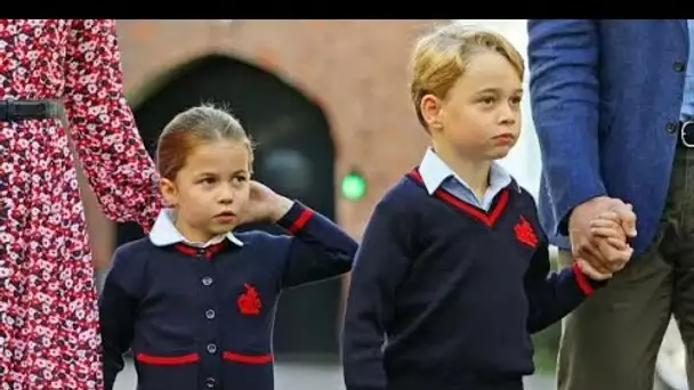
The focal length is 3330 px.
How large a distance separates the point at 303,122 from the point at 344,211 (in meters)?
1.20

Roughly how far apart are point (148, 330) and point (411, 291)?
0.63 m

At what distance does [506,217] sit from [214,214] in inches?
24.6

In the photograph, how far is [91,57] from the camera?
7.21 metres

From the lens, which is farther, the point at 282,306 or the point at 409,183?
the point at 282,306

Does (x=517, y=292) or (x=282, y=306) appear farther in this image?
(x=282, y=306)

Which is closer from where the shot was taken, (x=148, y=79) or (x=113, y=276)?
(x=113, y=276)

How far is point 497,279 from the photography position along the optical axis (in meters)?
6.80

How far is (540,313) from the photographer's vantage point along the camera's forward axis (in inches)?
282

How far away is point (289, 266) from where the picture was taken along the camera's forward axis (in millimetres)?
7336

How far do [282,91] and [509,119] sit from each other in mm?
19416

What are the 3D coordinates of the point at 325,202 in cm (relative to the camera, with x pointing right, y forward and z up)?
(-16, 2594, -6)

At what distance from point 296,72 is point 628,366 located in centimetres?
1810

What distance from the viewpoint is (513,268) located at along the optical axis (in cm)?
686

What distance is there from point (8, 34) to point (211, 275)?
0.72 meters

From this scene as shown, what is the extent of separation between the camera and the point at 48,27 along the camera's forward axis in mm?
6887

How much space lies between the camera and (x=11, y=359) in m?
6.95

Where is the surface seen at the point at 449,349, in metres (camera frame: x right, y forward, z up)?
(0.21, 6.75, -0.31)

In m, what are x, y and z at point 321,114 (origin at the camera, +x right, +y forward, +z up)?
(-0.20, 25.92, 0.63)

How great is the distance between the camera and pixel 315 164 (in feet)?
85.1

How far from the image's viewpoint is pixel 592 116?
717 centimetres
